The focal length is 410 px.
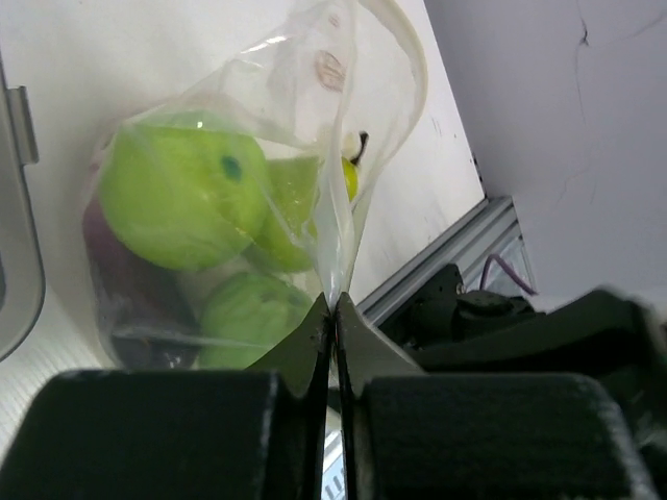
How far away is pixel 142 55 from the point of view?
308 millimetres

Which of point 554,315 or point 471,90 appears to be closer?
point 554,315

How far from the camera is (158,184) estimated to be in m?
0.211

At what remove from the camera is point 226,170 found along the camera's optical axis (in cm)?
21.7

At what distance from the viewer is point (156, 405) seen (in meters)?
0.033

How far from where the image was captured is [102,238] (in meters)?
0.284

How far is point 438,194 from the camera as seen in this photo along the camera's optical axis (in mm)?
549

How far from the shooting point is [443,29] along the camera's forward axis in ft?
2.001

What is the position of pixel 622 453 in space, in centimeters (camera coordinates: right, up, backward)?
(2.2, -1.5, -3.1)

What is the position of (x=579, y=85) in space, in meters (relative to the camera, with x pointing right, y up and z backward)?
(0.322, 0.222, -0.535)

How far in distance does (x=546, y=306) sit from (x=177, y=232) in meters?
0.662

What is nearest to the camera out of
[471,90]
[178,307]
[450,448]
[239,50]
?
[450,448]

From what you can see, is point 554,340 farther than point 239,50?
No

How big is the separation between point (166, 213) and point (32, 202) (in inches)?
4.52

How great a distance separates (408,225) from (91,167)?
34.2 centimetres

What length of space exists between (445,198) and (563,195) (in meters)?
0.203

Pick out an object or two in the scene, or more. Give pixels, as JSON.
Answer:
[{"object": "bag", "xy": [344, 188]}]

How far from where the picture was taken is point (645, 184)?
0.539 metres
